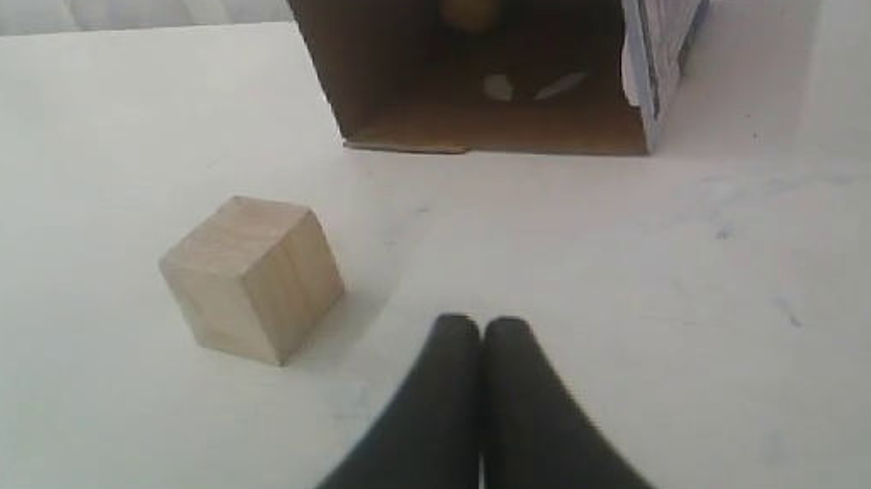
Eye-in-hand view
Based on the image, is the pale wooden cube at (253, 279) more than 200 millimetres across? Answer: no
Keeping the camera still, which direction would the pale wooden cube at (253, 279) have to move to be centred left-to-right in the image? Answer left or right. Answer: right
